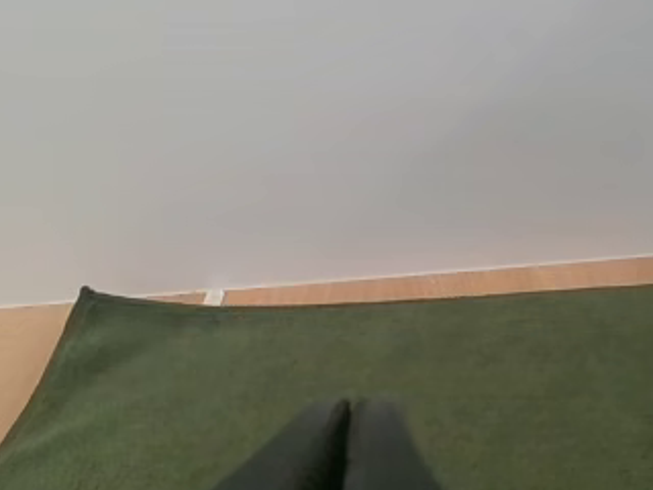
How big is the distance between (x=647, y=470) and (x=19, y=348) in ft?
1.179

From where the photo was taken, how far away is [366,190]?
0.479 m

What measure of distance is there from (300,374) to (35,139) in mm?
214

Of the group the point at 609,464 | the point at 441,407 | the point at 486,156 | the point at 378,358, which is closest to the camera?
the point at 609,464

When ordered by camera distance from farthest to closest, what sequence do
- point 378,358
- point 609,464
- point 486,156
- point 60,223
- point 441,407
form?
point 60,223, point 486,156, point 378,358, point 441,407, point 609,464

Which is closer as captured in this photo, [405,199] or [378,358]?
[378,358]

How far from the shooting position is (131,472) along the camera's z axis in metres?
0.365

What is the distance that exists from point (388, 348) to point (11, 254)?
0.834 ft

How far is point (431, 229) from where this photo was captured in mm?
486

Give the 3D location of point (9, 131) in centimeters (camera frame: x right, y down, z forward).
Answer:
(-18.1, -6.6, 48.5)

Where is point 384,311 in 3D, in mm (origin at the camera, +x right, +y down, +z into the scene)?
(35, 38, 459)

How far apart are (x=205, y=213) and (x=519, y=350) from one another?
0.688 feet

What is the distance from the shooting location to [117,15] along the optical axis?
445 mm

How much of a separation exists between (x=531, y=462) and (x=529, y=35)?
23.0 cm

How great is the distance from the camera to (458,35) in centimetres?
42.9

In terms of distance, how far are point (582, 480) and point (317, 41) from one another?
0.267 meters

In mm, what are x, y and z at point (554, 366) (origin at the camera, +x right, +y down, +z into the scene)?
(114, 61, 387)

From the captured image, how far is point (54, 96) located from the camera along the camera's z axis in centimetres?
47.2

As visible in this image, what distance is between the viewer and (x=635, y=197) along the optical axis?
46.1 centimetres

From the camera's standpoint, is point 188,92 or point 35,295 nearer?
point 188,92

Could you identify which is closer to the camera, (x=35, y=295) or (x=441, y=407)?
(x=441, y=407)

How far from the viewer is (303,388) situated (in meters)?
0.400

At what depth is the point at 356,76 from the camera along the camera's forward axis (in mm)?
446
